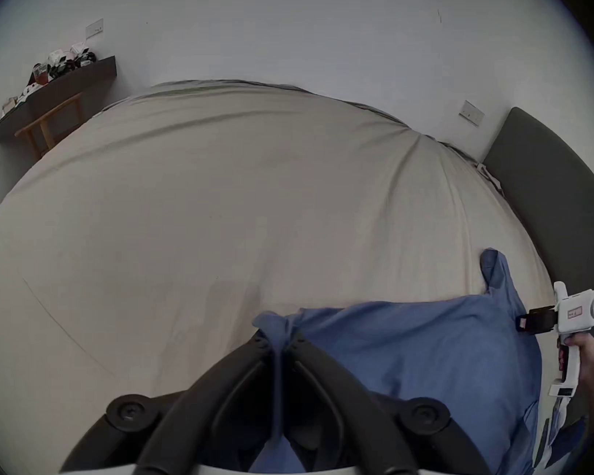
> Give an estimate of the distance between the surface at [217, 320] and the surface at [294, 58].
102.9 cm
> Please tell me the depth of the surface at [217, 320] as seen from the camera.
18.0 cm
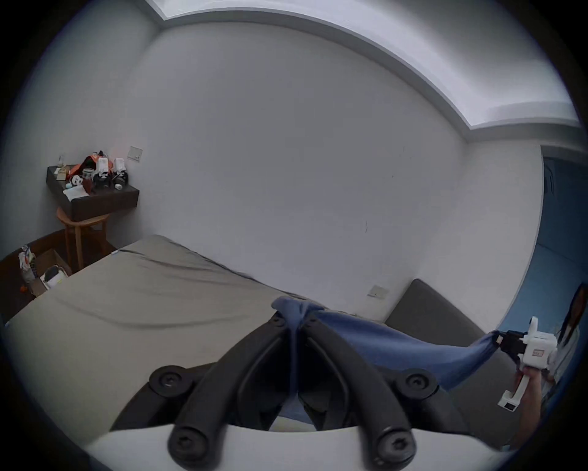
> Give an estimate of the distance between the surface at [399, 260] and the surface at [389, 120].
101.3 cm
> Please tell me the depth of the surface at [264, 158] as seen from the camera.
95.3 cm
